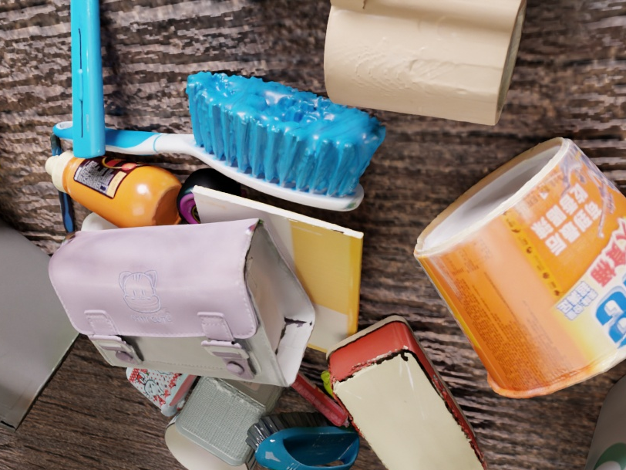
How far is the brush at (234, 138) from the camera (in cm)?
57.8
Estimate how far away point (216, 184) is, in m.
0.606
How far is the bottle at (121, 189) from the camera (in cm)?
66.0
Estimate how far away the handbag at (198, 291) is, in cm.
61.4
